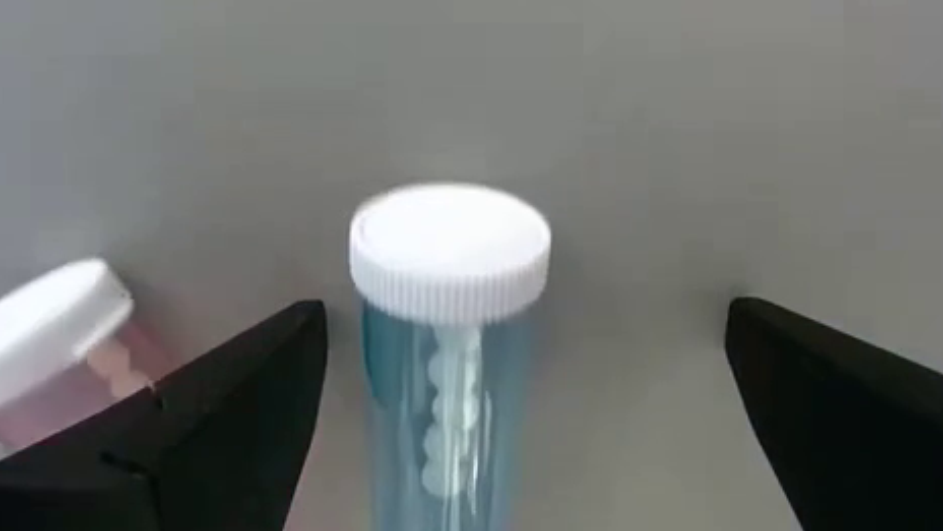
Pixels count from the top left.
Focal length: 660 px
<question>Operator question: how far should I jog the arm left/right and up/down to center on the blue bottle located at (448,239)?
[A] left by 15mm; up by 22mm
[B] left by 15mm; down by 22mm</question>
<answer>[A]</answer>
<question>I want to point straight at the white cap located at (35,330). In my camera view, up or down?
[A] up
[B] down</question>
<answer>[A]</answer>
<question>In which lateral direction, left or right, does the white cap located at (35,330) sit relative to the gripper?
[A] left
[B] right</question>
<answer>[A]</answer>
